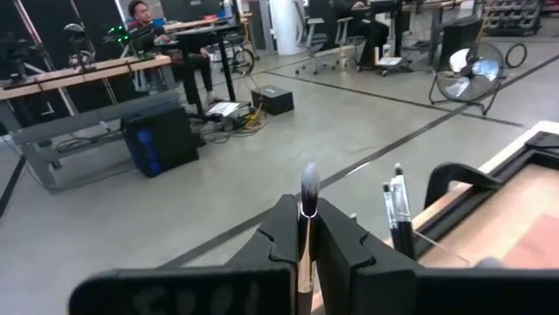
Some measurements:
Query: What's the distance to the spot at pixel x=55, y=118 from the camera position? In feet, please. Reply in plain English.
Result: Looks like 6.8ft.
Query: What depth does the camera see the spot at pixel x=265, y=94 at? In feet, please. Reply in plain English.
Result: Somewhere near 10.3ft.
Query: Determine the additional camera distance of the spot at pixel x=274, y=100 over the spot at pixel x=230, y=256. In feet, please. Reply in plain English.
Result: Close to 5.4ft.
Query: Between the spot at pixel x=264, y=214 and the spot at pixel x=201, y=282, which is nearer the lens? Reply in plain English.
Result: That's the spot at pixel x=201, y=282.
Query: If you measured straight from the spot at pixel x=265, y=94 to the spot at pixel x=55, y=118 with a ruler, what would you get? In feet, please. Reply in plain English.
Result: The distance is about 6.2ft.
